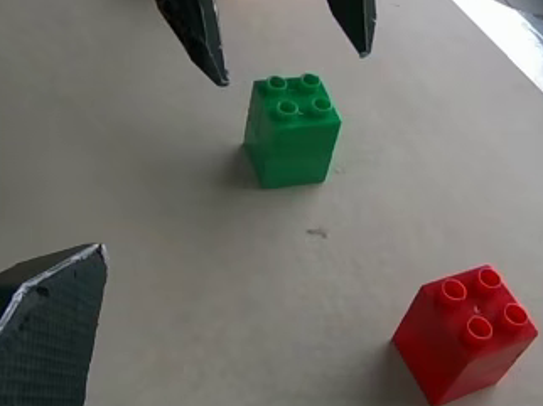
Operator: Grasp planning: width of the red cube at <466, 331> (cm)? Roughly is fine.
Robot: 5 centimetres.
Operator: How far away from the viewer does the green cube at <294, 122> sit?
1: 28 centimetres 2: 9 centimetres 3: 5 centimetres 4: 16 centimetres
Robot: 1
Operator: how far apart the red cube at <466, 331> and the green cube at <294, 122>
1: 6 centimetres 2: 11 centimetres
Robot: 2
